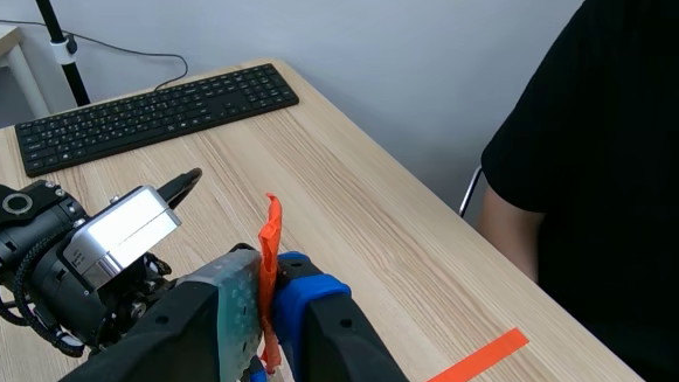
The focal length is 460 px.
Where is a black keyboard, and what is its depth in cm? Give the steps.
Pixel: (60, 141)
Opposite edges: (21, 151), (285, 83)
Span in pixels = √((285 - 21)² + (151 - 83)²) = 273 px
True span ≈ 41.6 cm
Depth = focal length · true span / span in pixels = 460 · 41.6 / 273 = 70.1 cm
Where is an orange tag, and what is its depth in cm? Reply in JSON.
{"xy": [267, 290], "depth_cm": 12.4}
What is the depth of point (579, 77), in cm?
47.0
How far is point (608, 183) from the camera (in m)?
0.48
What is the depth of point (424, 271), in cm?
54.2
